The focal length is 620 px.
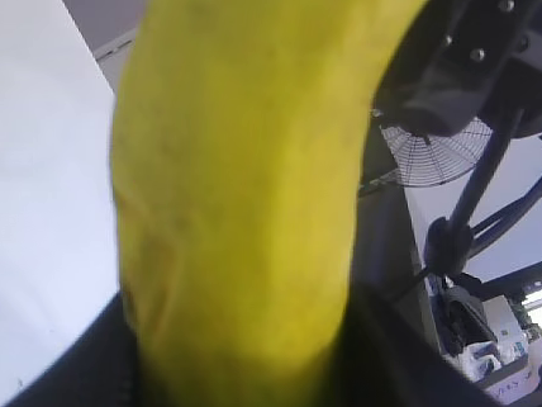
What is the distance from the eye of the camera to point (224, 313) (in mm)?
77

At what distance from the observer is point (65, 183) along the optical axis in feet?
1.910

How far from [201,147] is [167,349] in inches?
1.09

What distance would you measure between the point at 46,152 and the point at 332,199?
0.545 meters

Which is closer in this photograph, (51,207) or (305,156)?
(305,156)

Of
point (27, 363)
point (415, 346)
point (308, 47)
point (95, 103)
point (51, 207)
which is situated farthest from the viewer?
point (95, 103)

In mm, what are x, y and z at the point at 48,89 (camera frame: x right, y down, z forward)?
(-229, -117, 626)

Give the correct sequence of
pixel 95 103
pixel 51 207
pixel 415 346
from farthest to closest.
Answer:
pixel 95 103
pixel 51 207
pixel 415 346

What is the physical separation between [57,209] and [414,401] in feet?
1.704

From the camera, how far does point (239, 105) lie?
2.81 inches

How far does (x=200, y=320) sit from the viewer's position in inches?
3.08

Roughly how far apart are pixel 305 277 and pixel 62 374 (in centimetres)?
3.6

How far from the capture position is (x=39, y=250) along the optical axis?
1.671 ft

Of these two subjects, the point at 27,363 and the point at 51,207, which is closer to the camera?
the point at 27,363

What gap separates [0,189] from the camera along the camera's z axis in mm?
493

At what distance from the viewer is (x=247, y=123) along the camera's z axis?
0.072 metres

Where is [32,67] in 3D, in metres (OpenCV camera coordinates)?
(-0.241, -0.137, 0.612)

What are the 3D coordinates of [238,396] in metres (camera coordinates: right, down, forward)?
(-0.004, 0.024, 0.080)

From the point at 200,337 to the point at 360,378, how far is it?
33 mm

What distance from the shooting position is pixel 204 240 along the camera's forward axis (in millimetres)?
76

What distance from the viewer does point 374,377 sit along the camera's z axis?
0.093 meters

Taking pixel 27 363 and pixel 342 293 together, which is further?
pixel 27 363

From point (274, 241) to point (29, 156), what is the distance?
0.521 metres
